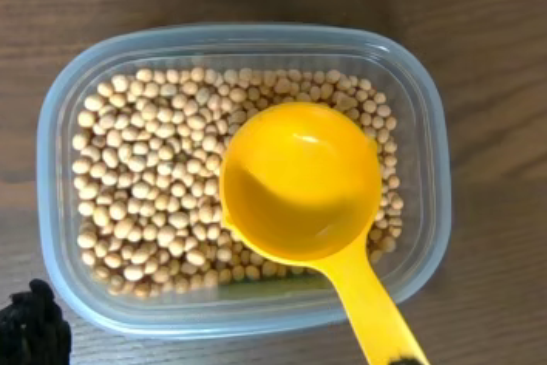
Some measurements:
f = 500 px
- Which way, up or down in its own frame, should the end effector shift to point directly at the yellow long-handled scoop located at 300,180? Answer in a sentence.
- Move the gripper down.
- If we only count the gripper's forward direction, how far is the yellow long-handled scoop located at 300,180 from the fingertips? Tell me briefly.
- About 0.111 meters.
